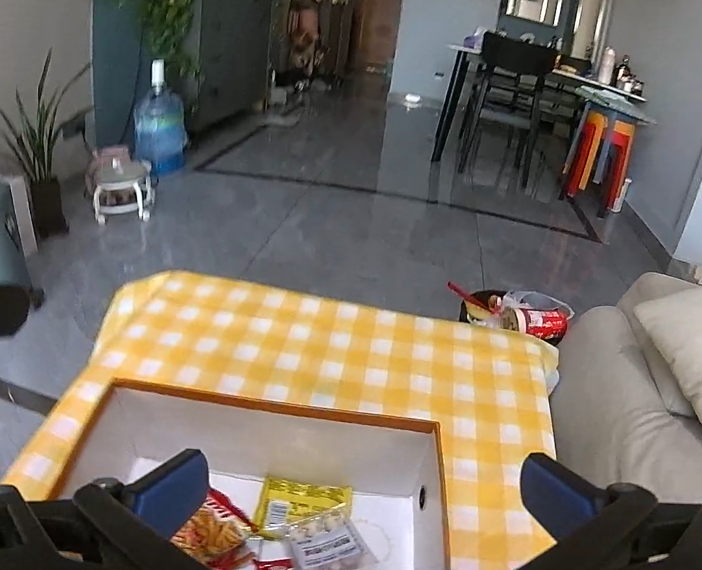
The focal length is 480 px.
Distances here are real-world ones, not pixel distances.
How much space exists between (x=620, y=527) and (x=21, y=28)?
2.20m

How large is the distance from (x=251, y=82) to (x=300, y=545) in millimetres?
3458

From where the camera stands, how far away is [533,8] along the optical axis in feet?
13.03

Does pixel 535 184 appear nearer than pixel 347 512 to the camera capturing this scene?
No

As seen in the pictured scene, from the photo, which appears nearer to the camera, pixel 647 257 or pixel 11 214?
pixel 11 214

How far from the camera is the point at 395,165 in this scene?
2.74 meters

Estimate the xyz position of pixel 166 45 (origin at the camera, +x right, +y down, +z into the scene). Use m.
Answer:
(-0.987, -1.309, 2.262)

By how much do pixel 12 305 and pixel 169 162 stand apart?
240.7 cm

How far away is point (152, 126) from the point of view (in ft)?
7.10

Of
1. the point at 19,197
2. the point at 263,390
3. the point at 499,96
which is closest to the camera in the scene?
the point at 263,390

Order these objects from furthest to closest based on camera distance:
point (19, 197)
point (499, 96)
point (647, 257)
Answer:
point (499, 96)
point (647, 257)
point (19, 197)

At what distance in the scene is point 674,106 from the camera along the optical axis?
2036 mm

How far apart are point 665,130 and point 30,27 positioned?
305.3 cm

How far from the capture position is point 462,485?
467 mm

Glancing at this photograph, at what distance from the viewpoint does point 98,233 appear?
68.21 inches

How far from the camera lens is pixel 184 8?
86.17 inches

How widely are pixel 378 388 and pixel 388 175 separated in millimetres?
2109

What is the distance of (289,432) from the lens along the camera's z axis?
406 mm

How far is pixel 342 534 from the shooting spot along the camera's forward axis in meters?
0.36

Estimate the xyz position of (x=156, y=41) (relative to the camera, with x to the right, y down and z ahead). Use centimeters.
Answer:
(-104.4, -133.5, 224.2)

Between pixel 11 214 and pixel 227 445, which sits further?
pixel 11 214

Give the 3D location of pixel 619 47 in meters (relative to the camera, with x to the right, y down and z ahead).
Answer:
(1.881, -1.772, 2.814)

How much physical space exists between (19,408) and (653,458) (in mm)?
1299
